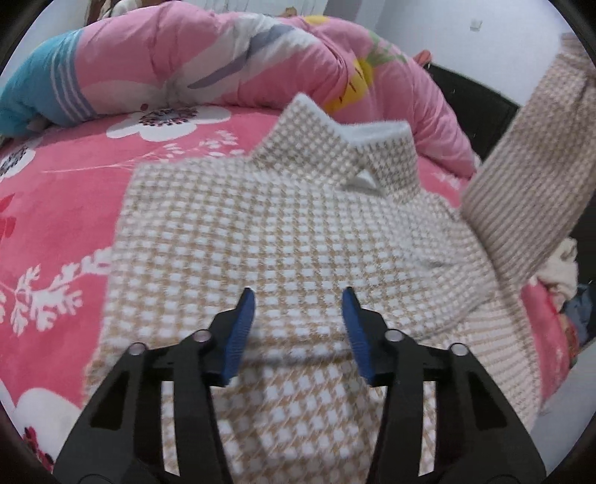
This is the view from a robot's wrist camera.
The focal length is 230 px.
Prompt: How far does pixel column 325, row 57 lie from the point of view of this shot?
A: 1.17 m B: 0.63 m C: 0.34 m
Response: C

Prompt: How far does pixel column 412, row 99 lie from the point of view of this shot?
A: 0.69 m B: 0.43 m
Response: B

Prompt: How far does pixel column 181, row 360 lie from the point of view of this shot?
A: 0.03 m B: 0.06 m
Response: B

Prompt: How far does pixel column 139, row 127 lie from the point of view of this shot?
A: 0.68 m B: 0.31 m C: 0.46 m
Response: B

Prompt: How far does pixel column 397, row 171 lie from the point of view of this shot?
A: 0.26 m B: 0.57 m
Response: A

Prompt: How far does pixel column 351, row 365 lie from the point of view of this shot?
A: 0.08 m B: 0.28 m C: 0.18 m D: 0.12 m
Response: D

Prompt: depth from camera for pixel column 400, row 212
A: 0.14 m B: 0.24 m C: 0.43 m
Response: B

